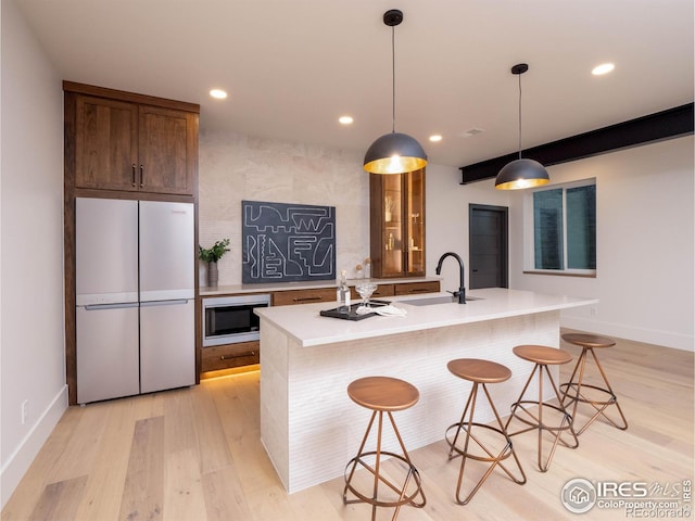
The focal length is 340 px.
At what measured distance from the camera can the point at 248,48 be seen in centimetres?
237

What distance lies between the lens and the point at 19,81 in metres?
1.98

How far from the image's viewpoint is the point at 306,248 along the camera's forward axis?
444cm

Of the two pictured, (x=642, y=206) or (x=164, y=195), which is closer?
(x=164, y=195)

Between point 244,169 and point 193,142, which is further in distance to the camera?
point 244,169

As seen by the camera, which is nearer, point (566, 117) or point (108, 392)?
point (108, 392)

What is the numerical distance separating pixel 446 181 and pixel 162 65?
4352mm

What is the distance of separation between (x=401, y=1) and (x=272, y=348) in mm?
2125

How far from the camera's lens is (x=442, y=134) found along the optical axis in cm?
409

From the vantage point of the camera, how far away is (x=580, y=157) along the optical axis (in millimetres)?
4121

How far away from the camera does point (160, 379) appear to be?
3014 mm

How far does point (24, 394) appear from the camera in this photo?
6.50 ft

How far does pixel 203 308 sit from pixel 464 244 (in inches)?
170

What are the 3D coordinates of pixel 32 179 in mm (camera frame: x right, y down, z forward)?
(-1967, -504, 2131)

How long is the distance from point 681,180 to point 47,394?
21.9ft

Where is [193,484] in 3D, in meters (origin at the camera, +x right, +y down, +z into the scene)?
(-0.82, 1.20, 1.83)

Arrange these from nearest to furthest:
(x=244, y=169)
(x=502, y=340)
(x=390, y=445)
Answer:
(x=390, y=445) < (x=502, y=340) < (x=244, y=169)

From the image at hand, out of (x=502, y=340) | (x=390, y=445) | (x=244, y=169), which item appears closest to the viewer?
(x=390, y=445)

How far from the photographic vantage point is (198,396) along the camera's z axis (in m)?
2.97

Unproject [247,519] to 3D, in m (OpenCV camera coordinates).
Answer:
(-0.47, 1.21, 1.59)

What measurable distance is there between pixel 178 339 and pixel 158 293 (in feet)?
1.48

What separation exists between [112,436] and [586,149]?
5.33 metres

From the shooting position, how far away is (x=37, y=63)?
2.25 meters
